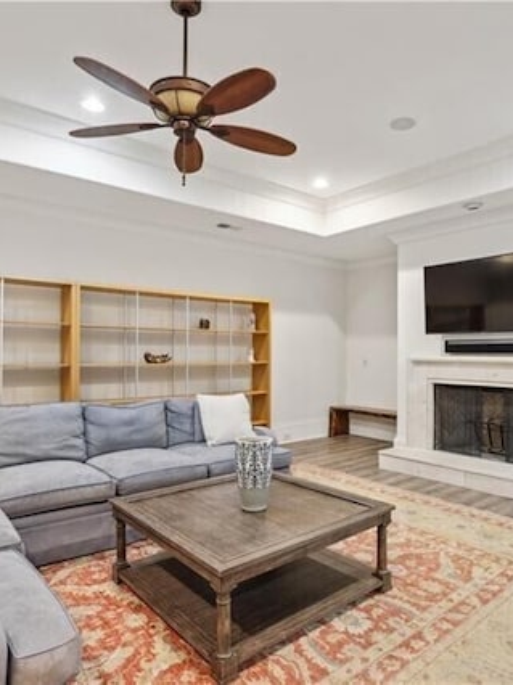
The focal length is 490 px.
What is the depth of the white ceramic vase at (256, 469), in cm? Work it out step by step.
Edge pixels: (254, 435), (254, 512)
Actual span ≈ 39.9 cm
Span in pixels = 512 − 435 = 77 px
Depth = focal length × actual span / span in pixels = 490 × 39.9 / 77 = 253.9 cm
